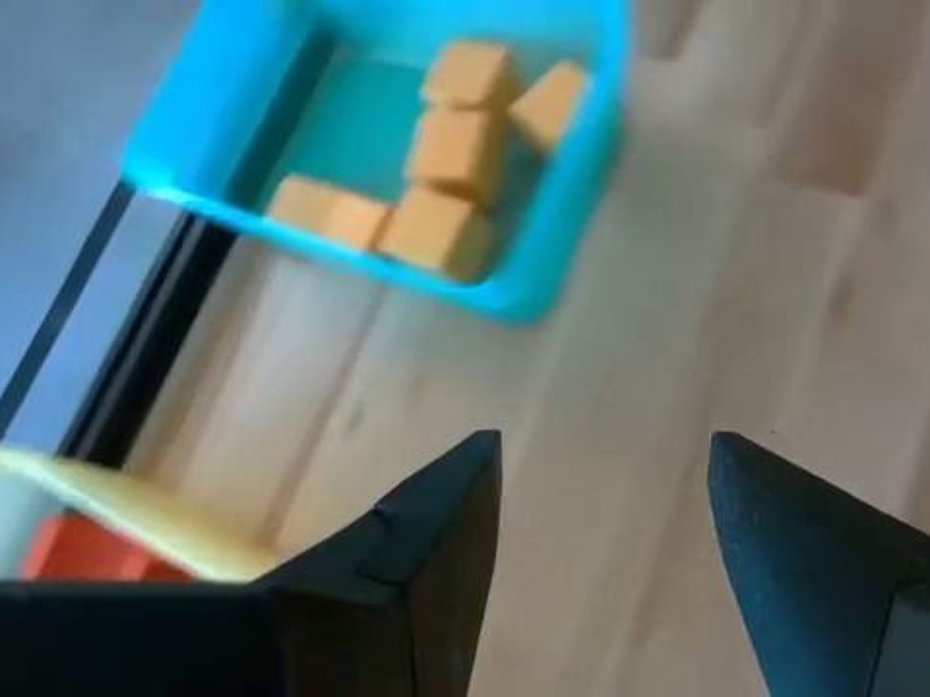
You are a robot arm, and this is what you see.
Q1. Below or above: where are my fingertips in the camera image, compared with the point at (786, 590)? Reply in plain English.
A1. In the camera image, the fingertips are above the point at (786, 590).

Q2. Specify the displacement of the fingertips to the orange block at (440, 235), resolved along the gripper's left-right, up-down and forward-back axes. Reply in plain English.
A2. The TCP reaches the orange block at (440, 235) after a tool-frame translation of 58 mm left, 14 mm up and 155 mm forward.

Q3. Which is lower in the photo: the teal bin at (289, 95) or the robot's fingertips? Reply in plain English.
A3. The robot's fingertips are lower in the photo.

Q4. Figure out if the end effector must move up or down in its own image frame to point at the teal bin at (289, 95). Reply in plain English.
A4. To point right at the teal bin at (289, 95), the image-frame shift for the gripper is up.

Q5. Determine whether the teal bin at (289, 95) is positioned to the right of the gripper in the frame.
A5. No.

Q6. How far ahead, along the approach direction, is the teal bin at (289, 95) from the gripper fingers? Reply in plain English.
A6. The gripper's remaining advance to be level with the teal bin at (289, 95) is 245 mm.

